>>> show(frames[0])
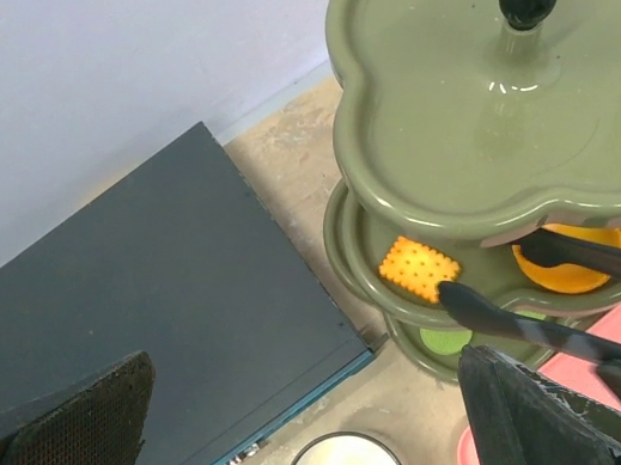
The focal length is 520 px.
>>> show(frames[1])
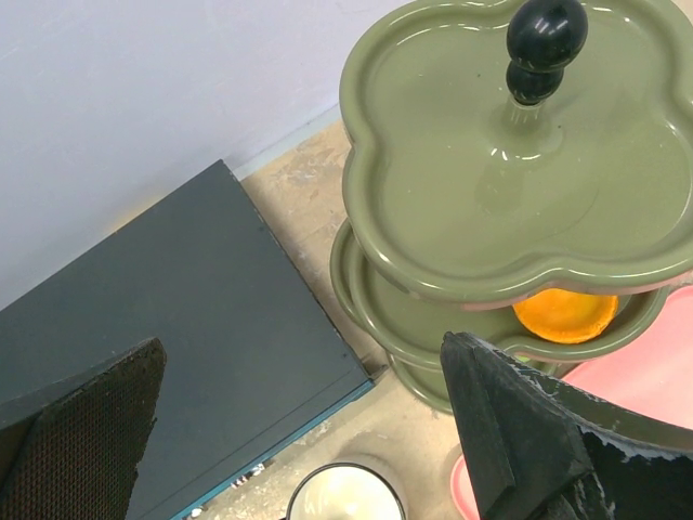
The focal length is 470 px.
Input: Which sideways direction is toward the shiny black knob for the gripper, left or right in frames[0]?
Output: Right.
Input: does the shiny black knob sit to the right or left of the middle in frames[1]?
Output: Right.
